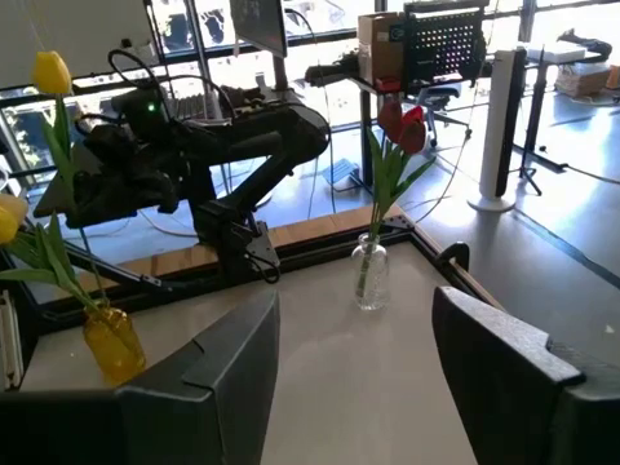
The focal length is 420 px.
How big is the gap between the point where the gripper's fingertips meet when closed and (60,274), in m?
0.528

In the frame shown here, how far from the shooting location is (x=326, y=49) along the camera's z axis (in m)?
3.478

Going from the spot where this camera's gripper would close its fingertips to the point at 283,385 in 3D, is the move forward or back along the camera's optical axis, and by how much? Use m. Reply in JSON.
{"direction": "forward", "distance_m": 0.494}

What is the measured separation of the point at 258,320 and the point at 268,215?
9.030 ft

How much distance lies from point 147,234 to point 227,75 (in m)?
1.496

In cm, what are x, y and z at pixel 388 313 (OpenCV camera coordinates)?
(13.3, 13.7, 70.5)

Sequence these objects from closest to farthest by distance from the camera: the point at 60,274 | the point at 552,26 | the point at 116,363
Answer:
the point at 60,274 → the point at 116,363 → the point at 552,26

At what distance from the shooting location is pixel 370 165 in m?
3.121

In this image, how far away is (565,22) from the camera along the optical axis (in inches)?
159.64

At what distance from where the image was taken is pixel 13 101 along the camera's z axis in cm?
292.2

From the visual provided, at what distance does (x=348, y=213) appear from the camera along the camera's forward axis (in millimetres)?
987

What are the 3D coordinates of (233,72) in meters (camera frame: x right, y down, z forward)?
(-0.617, -1.287, 3.395)

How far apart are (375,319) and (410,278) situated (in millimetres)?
130

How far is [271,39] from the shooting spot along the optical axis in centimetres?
111.5

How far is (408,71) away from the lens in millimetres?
2302

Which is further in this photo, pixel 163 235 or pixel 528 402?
pixel 163 235

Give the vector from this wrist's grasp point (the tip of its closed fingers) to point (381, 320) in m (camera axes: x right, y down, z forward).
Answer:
(0.105, 0.128, 0.582)

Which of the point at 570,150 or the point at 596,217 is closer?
the point at 596,217

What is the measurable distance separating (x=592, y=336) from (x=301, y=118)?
1.586 metres

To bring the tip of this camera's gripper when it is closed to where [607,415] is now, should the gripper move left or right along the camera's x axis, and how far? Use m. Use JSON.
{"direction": "right", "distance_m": 0.022}

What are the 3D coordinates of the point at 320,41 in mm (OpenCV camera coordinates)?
(93, -1568, 3436)

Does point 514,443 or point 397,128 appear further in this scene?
point 397,128

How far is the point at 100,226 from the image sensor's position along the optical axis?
2.885 metres

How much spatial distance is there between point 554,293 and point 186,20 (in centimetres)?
310.6

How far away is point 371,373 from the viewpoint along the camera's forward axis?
23.75 inches

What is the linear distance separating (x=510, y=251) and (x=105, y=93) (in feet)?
9.479

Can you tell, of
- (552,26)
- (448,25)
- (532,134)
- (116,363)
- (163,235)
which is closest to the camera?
(116,363)
